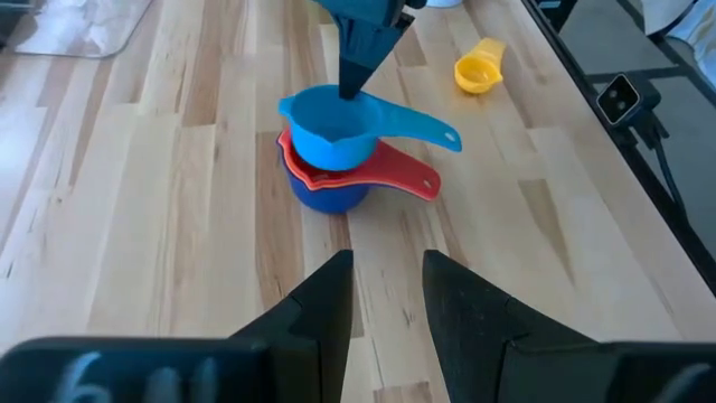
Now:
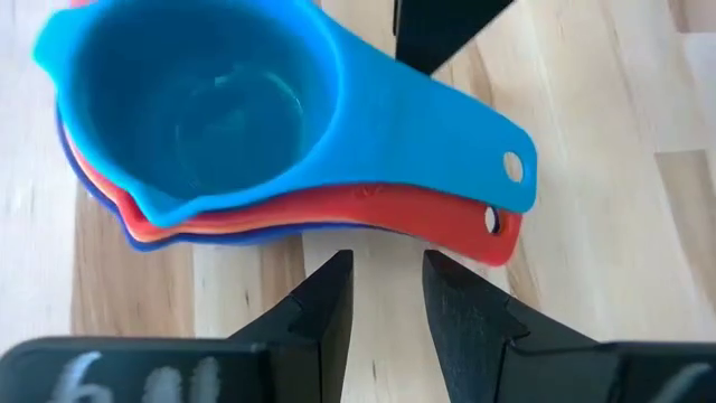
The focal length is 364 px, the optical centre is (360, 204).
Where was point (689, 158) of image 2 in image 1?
[536, 182]
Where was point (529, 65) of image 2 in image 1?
hidden
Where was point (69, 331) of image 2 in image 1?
[254, 254]
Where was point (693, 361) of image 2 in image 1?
on the gripper
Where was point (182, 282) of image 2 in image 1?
[298, 236]
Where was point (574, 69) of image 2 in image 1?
[473, 147]
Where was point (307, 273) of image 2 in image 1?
[350, 233]
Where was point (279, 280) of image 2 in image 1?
[338, 235]
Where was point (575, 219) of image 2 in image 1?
[476, 210]
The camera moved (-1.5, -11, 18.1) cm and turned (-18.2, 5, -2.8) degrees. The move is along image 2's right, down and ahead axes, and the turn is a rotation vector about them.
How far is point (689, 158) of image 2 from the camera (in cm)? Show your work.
Same point in image 1: (536, 182)
Lens distortion: small
Corrected for the turn = (536, 182) rotated by (18.2, -5, 2.8) degrees = (512, 71)
Disparity in x = 512 - 689 = -177 px
Pixels from centre = 512 - 360 = 152 px
Depth = (focal length * move right - pixels from centre * move ahead) / disparity = (364 * (-1.5) - 152 * 18.1) / (-177) = (-546 - 2751.2) / (-177) = -3297.2 / (-177) = 18.6 cm
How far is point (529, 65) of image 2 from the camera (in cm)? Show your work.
Same point in image 1: hidden, so can't triangulate
Estimated depth: about 18.6 cm
